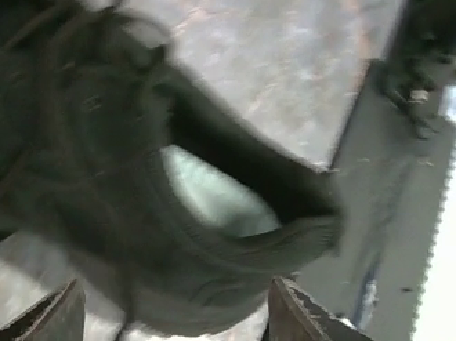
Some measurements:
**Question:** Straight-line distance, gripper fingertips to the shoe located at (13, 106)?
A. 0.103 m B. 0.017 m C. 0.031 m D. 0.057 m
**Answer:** A

